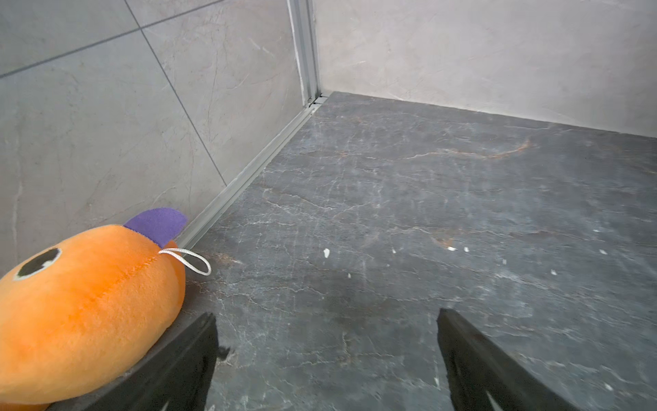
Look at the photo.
<question>How far does the camera sit from the spot at x=163, y=35? Tell me briefly.</question>
<answer>Looks like 26.9 centimeters.</answer>
<question>distance from camera to the spot at x=420, y=315? Tell me briefly.</question>
<answer>Looks like 20.1 centimeters.</answer>
<question>Depth estimate for the spot at x=92, y=161, please. Tell me briefly.</question>
<answer>Maybe 23.9 centimeters.</answer>
<question>Please tell me the depth of the spot at x=533, y=278 as seen from the camera. Tell me briefly.</question>
<answer>21.1 centimeters.</answer>
<question>Which has more distance from the camera: the spot at x=188, y=393 or the spot at x=139, y=83? Tell me briefly.</question>
<answer>the spot at x=139, y=83</answer>
<question>Along the viewing direction, how far away is the spot at x=392, y=207? Tell me briefly.</question>
<answer>It's about 27.9 centimeters away.</answer>
